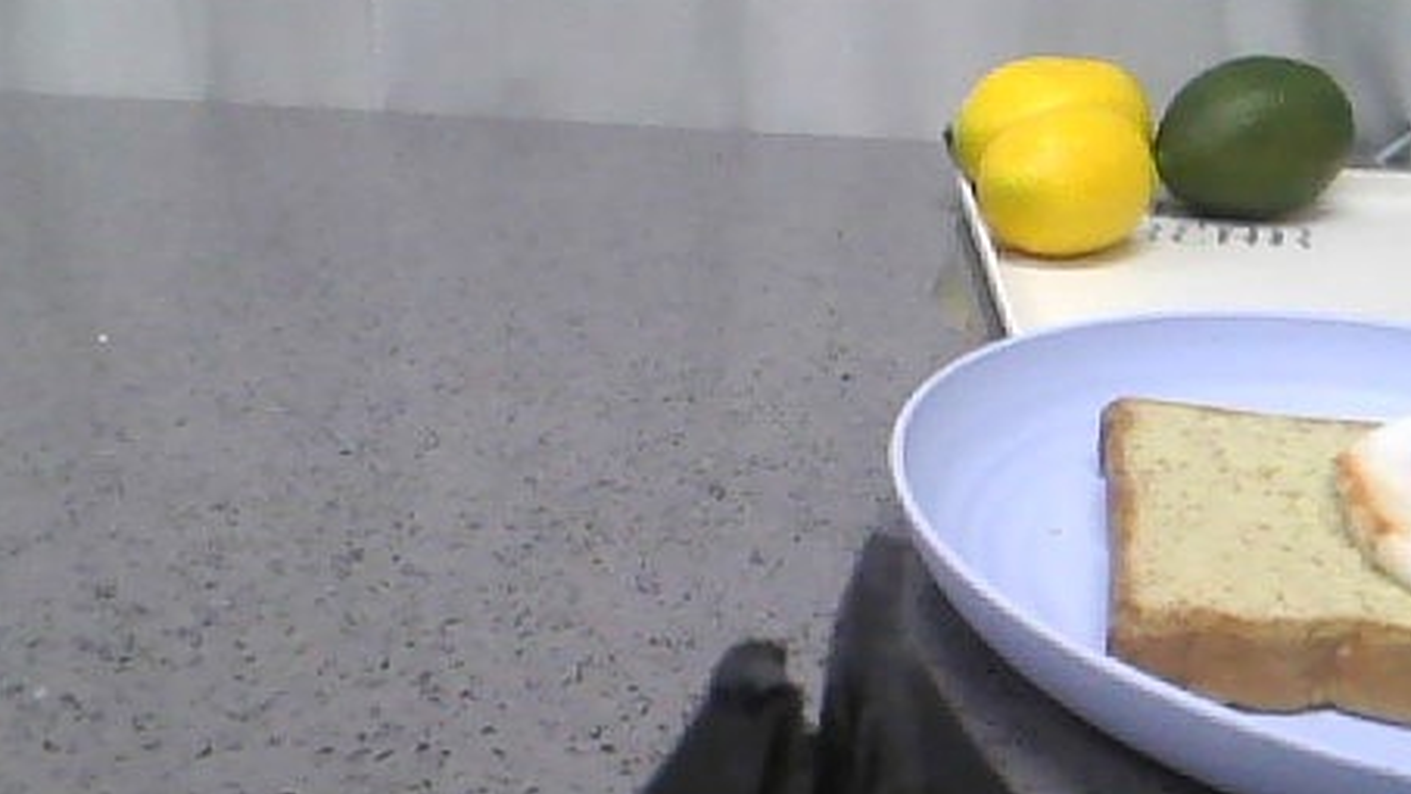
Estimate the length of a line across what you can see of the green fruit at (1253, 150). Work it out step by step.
Real size ≈ 6.6 cm
Edges: (1253, 57), (1253, 219)
Size in pixels = 219 − 57 = 162 px
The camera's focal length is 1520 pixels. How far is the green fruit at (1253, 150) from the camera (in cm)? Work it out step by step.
Depth = focal length × real size ÷ size in pixels = 1520 × 6.6 ÷ 162 = 61.9 cm
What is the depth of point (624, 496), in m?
0.375
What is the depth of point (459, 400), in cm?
42.9
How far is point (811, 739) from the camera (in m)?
0.120
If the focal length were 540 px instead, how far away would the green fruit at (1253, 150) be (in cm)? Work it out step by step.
Depth = focal length × real size ÷ size in pixels = 540 × 6.6 ÷ 162 = 22.0 cm
